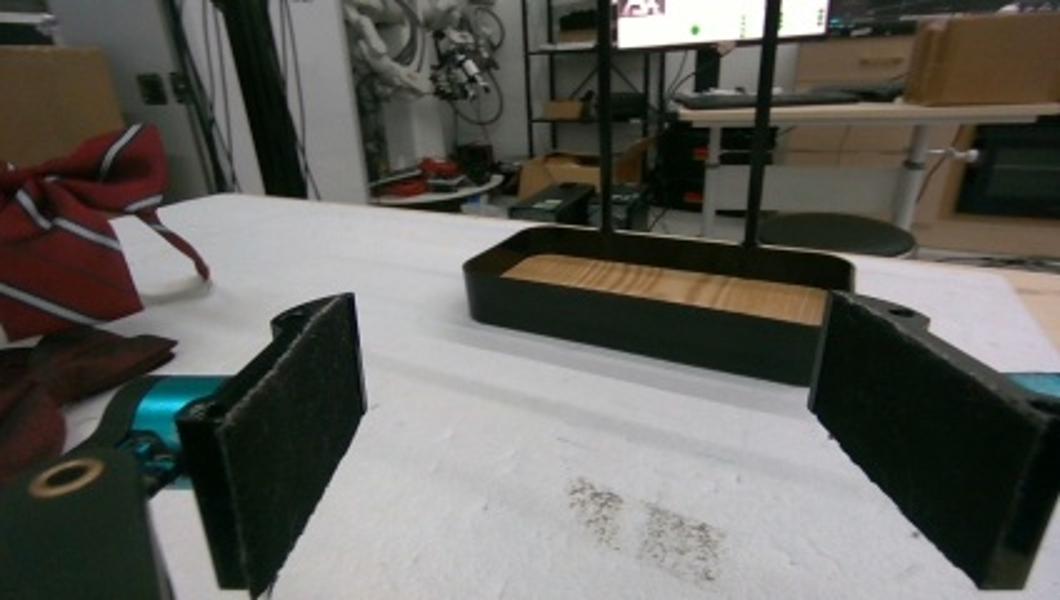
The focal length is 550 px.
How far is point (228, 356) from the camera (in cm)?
28.5
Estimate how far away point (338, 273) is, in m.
0.395
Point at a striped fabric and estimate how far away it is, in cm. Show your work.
Location: (68, 286)
Endpoints: (67, 156), (110, 318)
Apparent span = √((110 - 67)² + (318 - 156)²) = 168 px
Physical span ≈ 8.3 cm
Depth = focal length × physical span / apparent span = 550 × 8.3 / 168 = 27.2 cm
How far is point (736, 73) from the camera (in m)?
2.628
